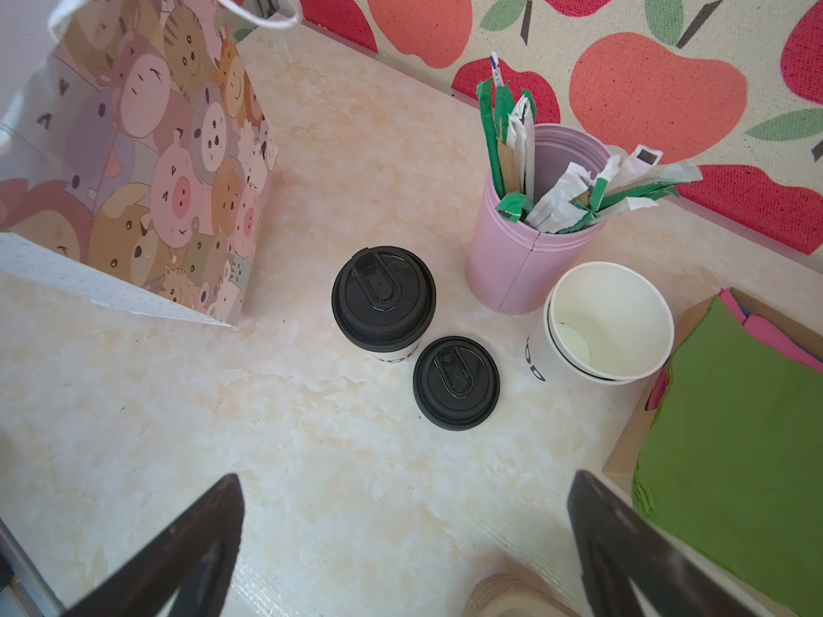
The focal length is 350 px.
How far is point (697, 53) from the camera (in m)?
0.36
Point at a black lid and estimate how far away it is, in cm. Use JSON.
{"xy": [456, 374], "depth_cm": 35.0}
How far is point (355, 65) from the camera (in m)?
0.57
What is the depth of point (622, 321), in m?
0.28
